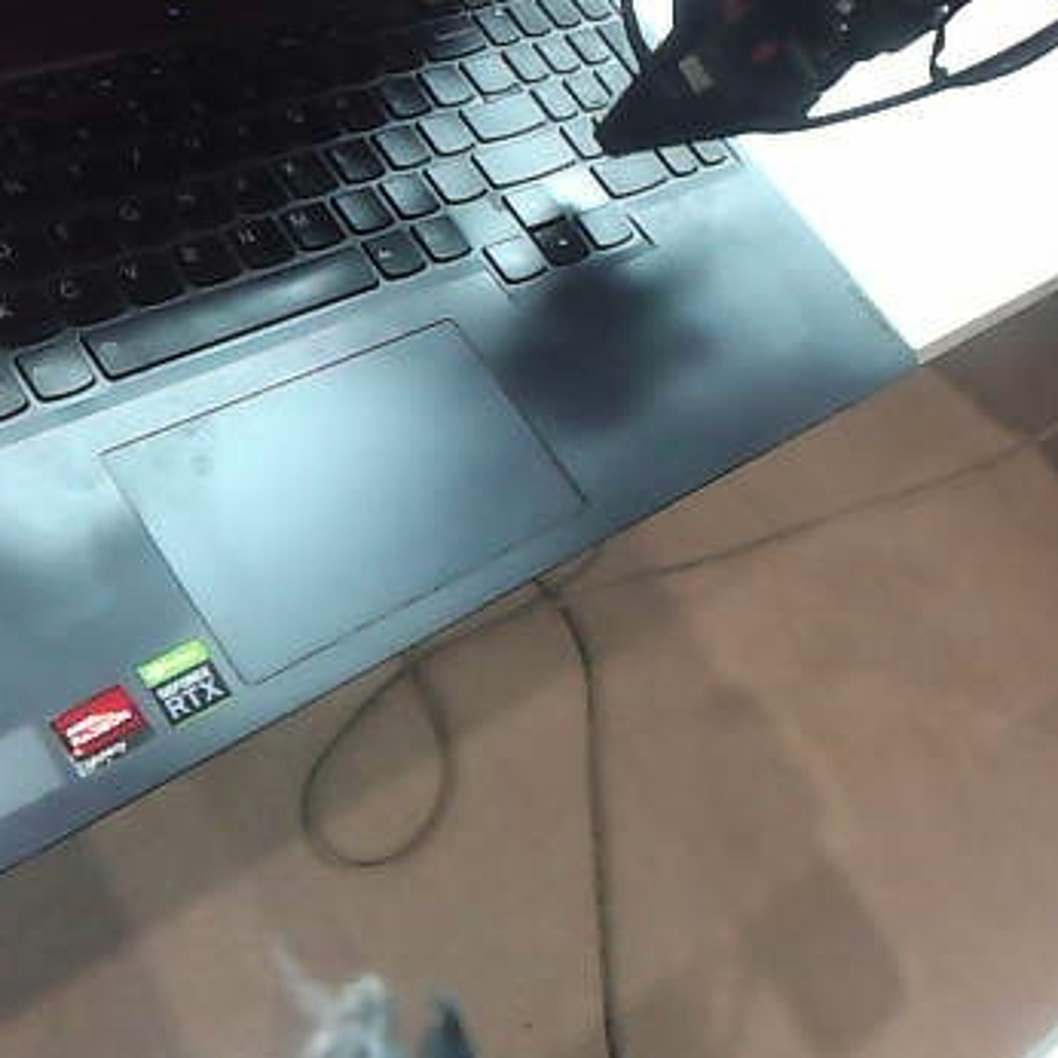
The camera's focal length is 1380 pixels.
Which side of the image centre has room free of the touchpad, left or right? right
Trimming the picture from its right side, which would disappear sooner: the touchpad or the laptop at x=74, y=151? the touchpad
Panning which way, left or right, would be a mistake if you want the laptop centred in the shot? right
